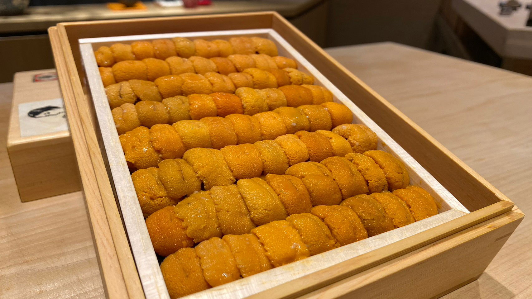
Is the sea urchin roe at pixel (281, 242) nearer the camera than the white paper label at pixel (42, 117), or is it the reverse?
The sea urchin roe.
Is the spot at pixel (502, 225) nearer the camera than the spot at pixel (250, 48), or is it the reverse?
The spot at pixel (502, 225).
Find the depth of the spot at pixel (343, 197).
26.7 cm.
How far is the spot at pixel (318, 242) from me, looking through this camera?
23.3 cm.
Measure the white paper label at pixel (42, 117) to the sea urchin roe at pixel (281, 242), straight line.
23.7 cm.
